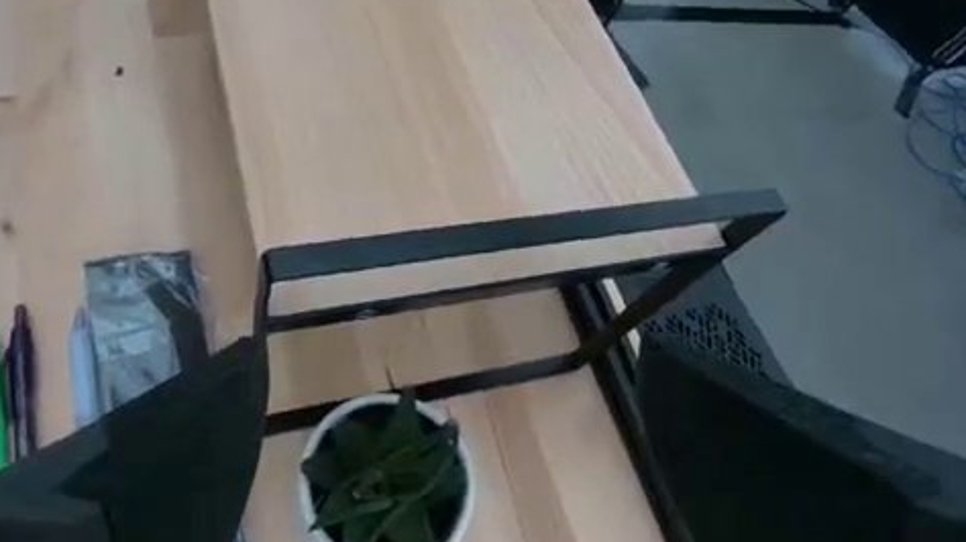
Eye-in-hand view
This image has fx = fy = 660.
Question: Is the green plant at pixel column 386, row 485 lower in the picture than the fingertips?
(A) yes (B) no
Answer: (A)

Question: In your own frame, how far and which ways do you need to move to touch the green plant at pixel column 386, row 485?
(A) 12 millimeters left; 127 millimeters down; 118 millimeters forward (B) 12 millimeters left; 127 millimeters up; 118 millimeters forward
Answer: (A)

